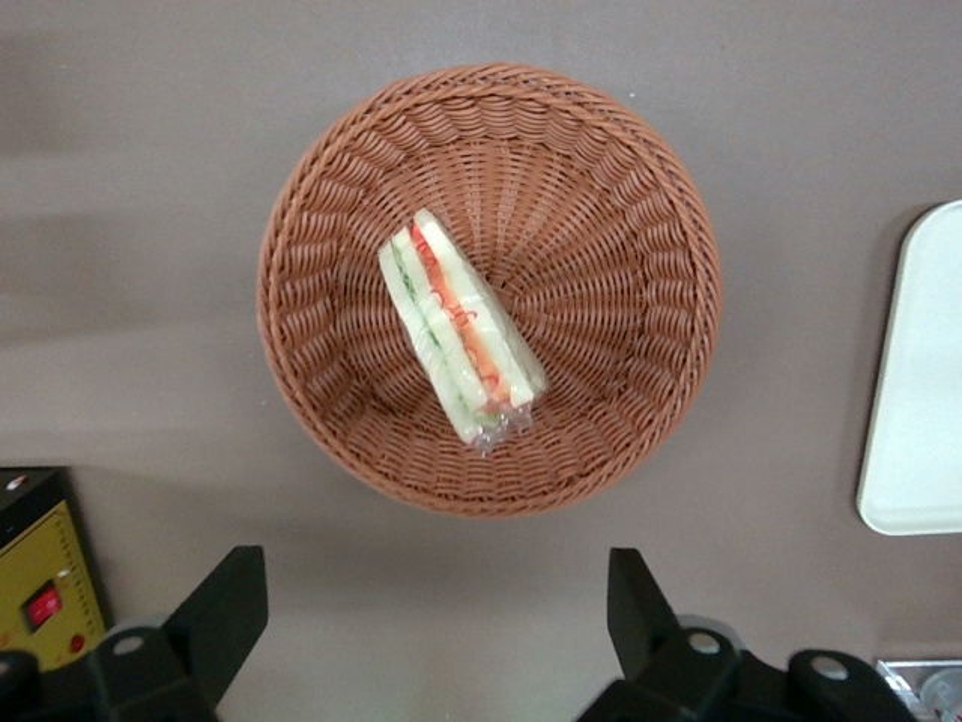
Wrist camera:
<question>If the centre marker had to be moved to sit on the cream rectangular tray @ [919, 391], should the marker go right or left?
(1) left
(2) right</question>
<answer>2</answer>
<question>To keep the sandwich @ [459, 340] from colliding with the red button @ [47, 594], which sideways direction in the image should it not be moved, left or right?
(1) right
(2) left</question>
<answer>2</answer>
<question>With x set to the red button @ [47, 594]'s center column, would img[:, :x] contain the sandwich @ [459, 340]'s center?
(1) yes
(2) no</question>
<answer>2</answer>
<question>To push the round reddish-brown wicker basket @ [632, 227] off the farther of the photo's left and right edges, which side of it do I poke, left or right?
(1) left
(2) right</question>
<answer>2</answer>
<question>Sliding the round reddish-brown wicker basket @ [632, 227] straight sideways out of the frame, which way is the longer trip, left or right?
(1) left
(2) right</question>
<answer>1</answer>
